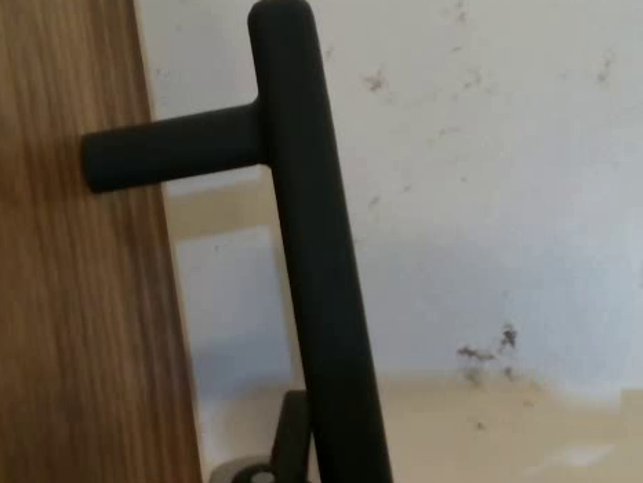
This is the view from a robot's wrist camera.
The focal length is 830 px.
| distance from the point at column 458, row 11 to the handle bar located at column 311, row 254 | 11.2 cm |
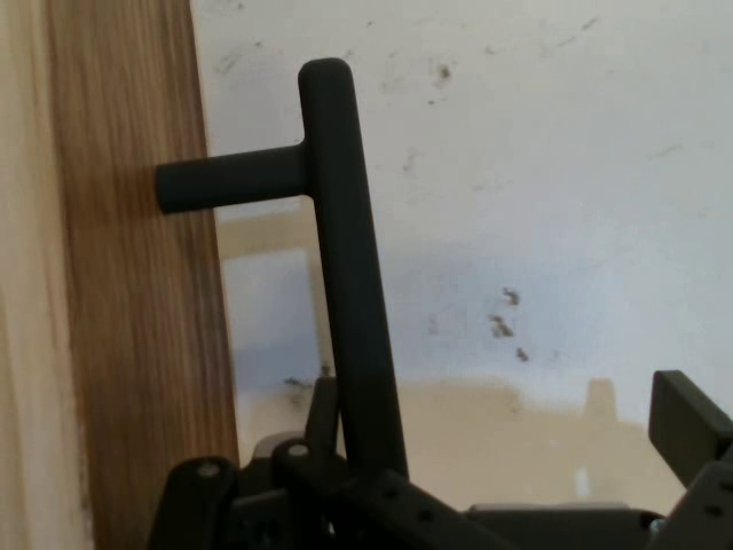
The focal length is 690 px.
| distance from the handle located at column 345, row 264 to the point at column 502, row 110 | 10.9 cm |
